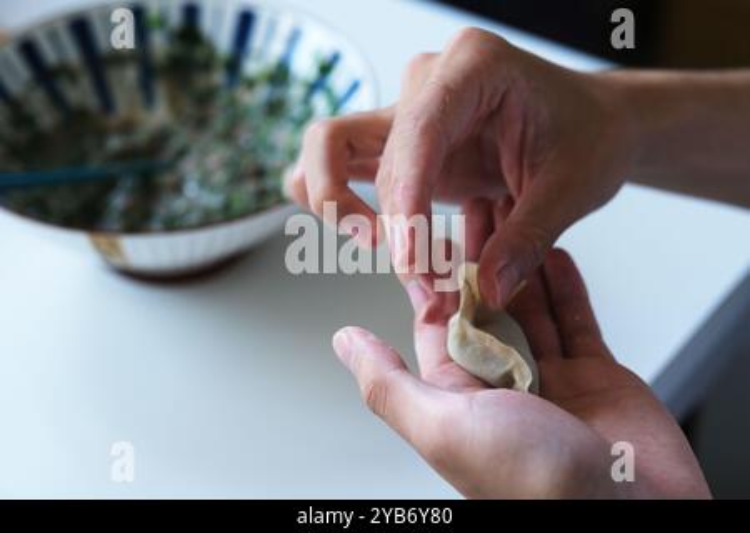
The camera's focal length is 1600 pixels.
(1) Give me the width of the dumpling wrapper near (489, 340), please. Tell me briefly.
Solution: In reality, the dumpling wrapper near (489, 340) is 36 mm wide.
